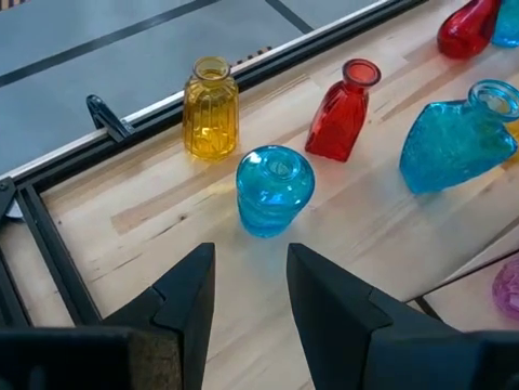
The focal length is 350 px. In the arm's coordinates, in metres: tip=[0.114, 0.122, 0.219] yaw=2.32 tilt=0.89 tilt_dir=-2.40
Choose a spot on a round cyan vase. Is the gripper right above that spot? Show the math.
Round cyan vase: at (275, 190)
Where the gripper would land: (231, 355)
Gap right in the image ~ 0.035 m
Gap up in the image ~ 0.117 m
Image right, in the arm's axes = (cos(yaw), sin(yaw)) = (cos(2.32), sin(2.32)) = (-0.681, 0.732)
Image up, in the arm's axes = (-sin(yaw), cos(yaw)) = (-0.732, -0.681)
Move = gap right * image right + gap up * image up = 0.035 * (-0.681, 0.732) + 0.117 * (-0.732, -0.681) = (-0.109, -0.054) m
Target = tip + move = (0.114, 0.122) + (-0.109, -0.054) = (0.005, 0.068) m
Distance to move = sqrt((-0.109)**2 + (-0.054)**2) = 0.122 m
Lined up (within 0.02 m)? 0.122 >= 0.02, so no
